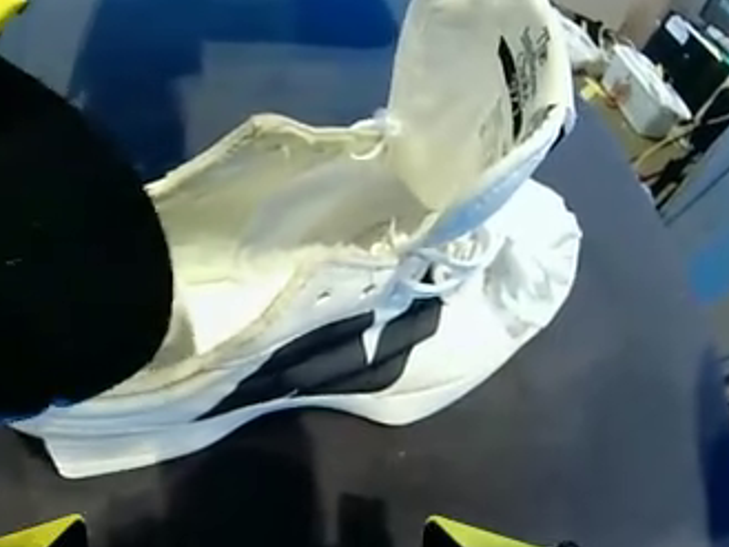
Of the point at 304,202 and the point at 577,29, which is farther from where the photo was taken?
the point at 577,29

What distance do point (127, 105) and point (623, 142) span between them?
83.62 inches

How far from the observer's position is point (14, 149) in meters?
0.067

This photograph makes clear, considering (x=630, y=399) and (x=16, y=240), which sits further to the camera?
(x=630, y=399)

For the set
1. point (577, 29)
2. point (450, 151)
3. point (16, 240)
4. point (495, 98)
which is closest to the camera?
point (16, 240)

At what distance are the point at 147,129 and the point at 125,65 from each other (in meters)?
0.080

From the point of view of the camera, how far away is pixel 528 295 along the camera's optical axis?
18.7 cm

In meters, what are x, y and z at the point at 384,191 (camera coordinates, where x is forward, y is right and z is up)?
(0.166, 0.008, 0.029)

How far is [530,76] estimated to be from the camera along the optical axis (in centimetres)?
9.4

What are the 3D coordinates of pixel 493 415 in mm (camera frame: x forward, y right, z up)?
(230, 69, -70)

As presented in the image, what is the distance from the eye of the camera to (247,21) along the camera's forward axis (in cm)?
34.4

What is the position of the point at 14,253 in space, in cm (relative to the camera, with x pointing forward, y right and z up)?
(6.3, -5.8, 0.6)

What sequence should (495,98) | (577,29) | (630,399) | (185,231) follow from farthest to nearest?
(577,29) → (630,399) → (185,231) → (495,98)

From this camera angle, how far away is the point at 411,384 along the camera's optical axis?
191 millimetres

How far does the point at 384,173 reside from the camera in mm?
162

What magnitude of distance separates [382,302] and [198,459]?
0.367 ft

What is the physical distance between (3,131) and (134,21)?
34.1 cm

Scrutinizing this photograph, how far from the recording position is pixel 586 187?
33.8 cm

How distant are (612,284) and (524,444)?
14.1cm

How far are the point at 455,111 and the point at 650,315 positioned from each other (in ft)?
0.847

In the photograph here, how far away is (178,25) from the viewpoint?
327 mm

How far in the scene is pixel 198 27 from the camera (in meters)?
0.329

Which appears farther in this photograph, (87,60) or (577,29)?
(577,29)
